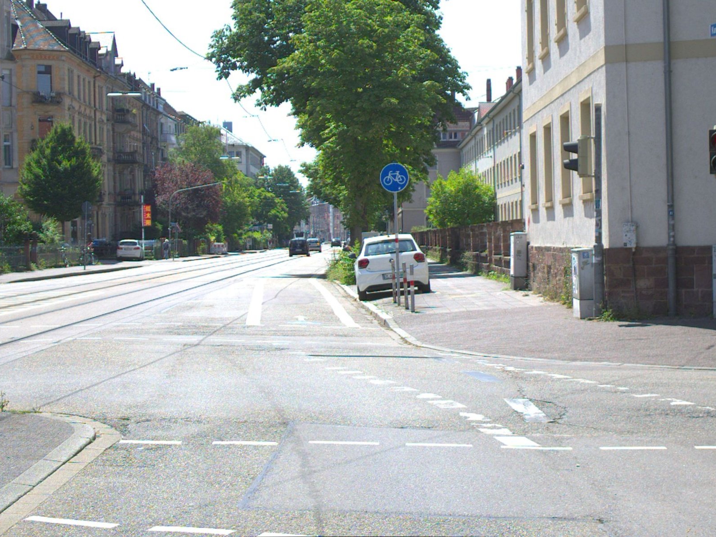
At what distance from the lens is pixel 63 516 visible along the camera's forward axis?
27.8 feet

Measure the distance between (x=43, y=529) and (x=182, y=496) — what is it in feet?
4.07

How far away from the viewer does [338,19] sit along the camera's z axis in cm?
5219

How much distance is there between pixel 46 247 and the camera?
2976 inches

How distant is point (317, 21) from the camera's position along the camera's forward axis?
172 ft

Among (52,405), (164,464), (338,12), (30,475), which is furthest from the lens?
(338,12)

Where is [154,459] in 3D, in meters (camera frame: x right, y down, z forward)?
(-1.39, 1.30, 10.49)

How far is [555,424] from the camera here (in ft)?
41.4

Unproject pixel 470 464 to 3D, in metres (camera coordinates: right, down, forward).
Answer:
(0.76, 1.31, 10.38)

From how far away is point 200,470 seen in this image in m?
10.1

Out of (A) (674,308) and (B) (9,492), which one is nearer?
(B) (9,492)

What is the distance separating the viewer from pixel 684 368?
18.1m

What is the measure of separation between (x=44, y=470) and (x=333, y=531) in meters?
2.56

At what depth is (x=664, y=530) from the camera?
8186 millimetres

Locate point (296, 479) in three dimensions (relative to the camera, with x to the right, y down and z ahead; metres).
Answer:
(-0.38, 1.32, 9.61)

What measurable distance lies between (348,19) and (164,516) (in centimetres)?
4526

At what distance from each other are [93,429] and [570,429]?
12.4 ft

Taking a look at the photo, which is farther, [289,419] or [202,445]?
[289,419]

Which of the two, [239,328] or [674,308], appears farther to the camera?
[239,328]

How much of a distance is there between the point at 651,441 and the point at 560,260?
18.9 metres

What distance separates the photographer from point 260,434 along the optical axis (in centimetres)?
1169

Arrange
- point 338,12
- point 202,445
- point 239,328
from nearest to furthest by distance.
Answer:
point 202,445
point 239,328
point 338,12

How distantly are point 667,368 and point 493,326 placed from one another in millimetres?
6320
